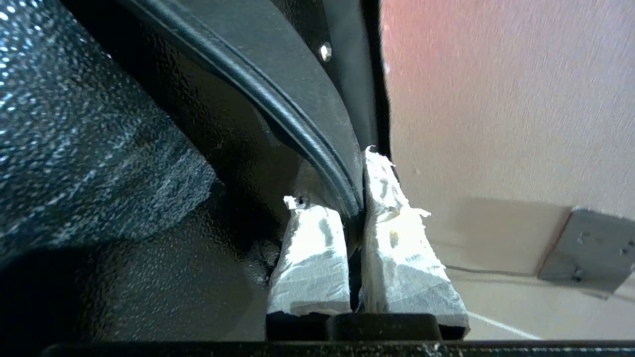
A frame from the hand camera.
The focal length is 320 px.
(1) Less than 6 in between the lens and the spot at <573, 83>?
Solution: no
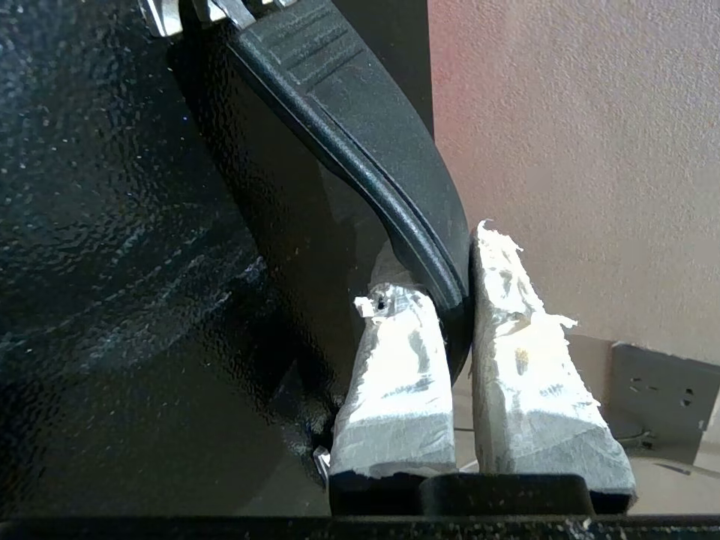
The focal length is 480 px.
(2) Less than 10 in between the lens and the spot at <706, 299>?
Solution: no
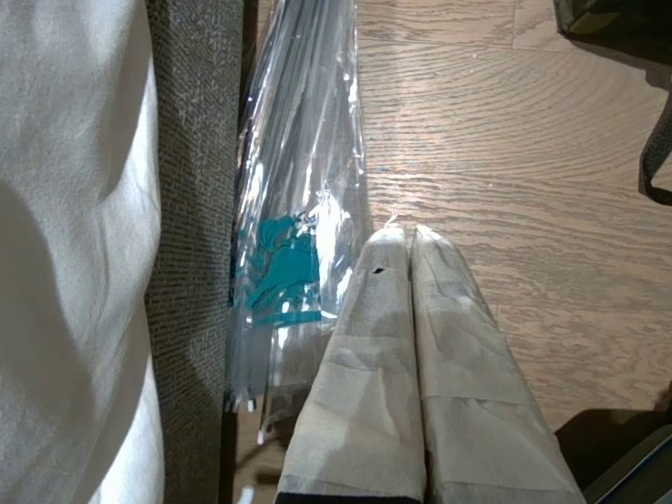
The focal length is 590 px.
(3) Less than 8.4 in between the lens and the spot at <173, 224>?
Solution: no
